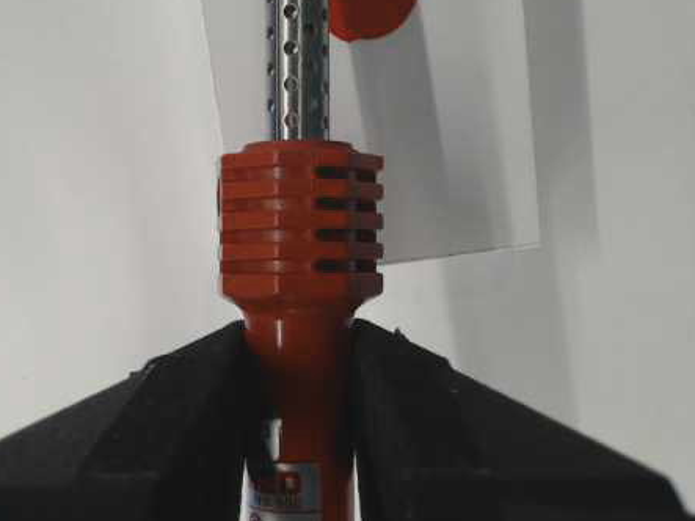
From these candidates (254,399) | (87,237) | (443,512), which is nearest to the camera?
(443,512)

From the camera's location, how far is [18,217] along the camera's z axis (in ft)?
0.687

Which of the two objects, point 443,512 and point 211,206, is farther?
point 211,206

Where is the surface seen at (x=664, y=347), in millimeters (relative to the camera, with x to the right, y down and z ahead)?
(65, 18, 211)

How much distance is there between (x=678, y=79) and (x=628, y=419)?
0.228ft

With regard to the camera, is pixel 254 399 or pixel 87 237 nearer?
pixel 254 399

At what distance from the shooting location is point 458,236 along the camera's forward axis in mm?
189

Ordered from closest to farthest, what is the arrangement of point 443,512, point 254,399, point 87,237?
point 443,512 → point 254,399 → point 87,237

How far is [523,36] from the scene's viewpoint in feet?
0.609

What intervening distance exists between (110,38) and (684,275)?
0.407ft

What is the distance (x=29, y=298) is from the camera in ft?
0.697

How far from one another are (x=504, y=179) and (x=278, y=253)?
0.196 feet

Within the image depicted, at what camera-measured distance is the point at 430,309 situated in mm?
211

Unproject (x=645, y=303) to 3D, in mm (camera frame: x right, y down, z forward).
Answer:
(60, 9, 210)

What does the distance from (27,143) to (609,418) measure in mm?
133

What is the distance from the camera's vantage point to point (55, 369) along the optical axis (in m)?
0.215

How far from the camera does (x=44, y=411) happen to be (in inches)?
8.56

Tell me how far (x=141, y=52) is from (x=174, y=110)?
0.042 ft

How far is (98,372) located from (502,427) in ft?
0.443

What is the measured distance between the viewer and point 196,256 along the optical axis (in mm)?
210

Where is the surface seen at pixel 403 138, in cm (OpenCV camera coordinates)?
(1.0, -2.2, 18.5)

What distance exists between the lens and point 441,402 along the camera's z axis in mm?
107

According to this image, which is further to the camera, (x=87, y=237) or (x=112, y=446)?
(x=87, y=237)
